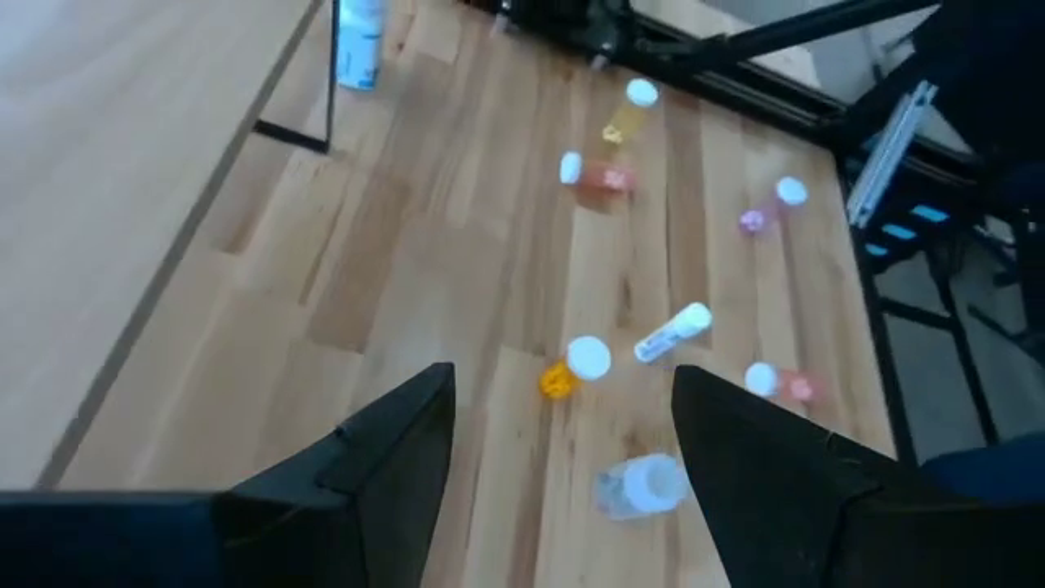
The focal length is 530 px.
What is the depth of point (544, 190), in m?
0.451
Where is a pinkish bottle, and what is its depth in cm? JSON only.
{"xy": [789, 196], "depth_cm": 46.4}
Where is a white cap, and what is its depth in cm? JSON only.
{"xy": [590, 360], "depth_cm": 32.2}
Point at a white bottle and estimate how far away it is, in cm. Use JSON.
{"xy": [644, 487], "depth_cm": 30.2}
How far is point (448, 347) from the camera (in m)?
0.361
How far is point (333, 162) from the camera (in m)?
0.395
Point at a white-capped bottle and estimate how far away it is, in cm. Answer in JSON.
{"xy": [691, 320], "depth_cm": 35.1}
